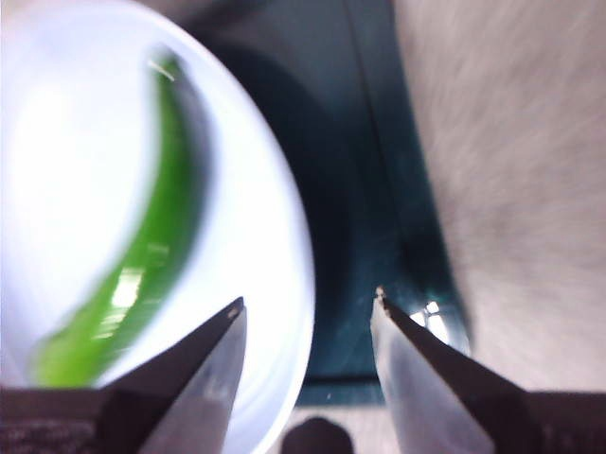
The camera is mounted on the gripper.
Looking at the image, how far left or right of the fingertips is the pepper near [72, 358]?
Maybe 10.6cm to the left.

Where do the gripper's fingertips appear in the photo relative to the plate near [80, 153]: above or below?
In the photo, the gripper's fingertips are below the plate near [80, 153].

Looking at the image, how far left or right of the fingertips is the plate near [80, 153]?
Maybe 11.3cm to the left.

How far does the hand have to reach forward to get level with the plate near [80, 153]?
10.6cm from the fingertips.

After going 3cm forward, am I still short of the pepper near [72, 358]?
Yes.

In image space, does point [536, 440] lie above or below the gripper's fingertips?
In the image, point [536, 440] is below the gripper's fingertips.

